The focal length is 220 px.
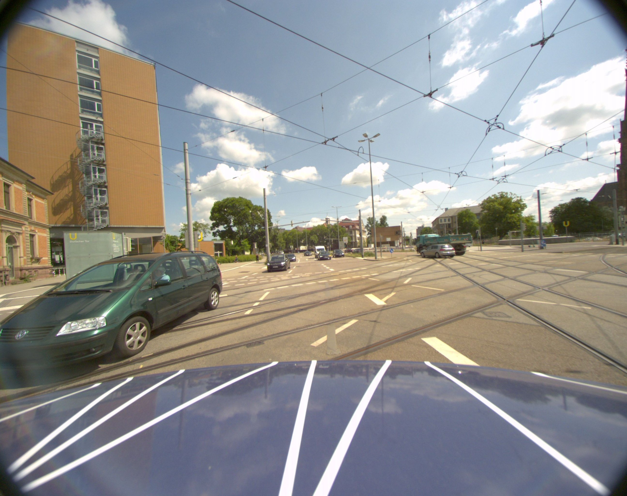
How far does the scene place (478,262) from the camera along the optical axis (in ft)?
65.3

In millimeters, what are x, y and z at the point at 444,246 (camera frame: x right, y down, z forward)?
(15287, -475, 25976)

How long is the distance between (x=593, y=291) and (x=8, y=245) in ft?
125

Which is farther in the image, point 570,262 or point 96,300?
point 570,262

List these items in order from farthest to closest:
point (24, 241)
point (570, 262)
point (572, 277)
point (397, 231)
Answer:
point (397, 231) > point (24, 241) > point (570, 262) > point (572, 277)

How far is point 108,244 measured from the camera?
1833 cm

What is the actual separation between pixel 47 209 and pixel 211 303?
38012 millimetres

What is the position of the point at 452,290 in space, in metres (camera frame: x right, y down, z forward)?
(5.10, 1.48, 8.15)

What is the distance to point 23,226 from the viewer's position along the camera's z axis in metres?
21.6

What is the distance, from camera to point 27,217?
22.2 meters

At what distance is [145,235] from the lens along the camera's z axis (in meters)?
40.1

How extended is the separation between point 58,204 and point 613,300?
5602 centimetres

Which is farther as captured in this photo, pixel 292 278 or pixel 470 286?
pixel 292 278

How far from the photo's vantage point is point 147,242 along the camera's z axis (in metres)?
43.2

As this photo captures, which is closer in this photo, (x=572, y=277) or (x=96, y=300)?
(x=96, y=300)

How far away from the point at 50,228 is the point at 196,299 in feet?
126

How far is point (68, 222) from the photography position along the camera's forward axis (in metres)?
34.6

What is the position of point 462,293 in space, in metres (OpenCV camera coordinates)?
(5.13, 1.49, 7.62)

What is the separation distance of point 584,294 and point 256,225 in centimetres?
6505

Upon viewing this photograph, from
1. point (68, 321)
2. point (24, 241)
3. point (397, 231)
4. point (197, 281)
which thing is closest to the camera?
point (68, 321)

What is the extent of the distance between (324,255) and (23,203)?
116 feet

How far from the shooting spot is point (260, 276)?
58.2 feet

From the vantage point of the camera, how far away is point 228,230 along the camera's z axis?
6912 cm
